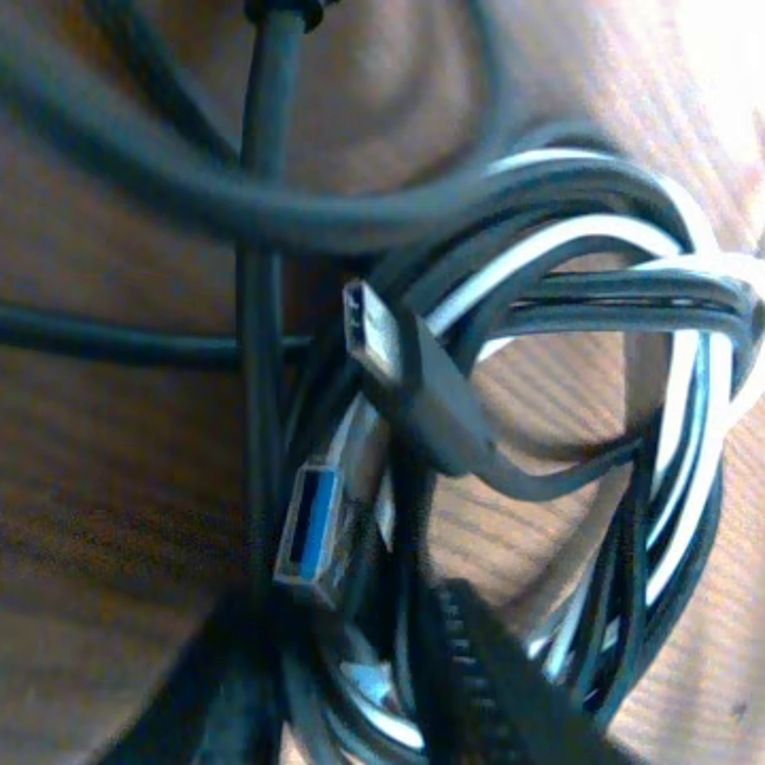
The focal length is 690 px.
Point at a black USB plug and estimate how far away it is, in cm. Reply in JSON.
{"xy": [417, 385], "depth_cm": 8.3}
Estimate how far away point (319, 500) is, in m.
0.085
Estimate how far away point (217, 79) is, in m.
0.082
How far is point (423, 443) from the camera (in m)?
0.090
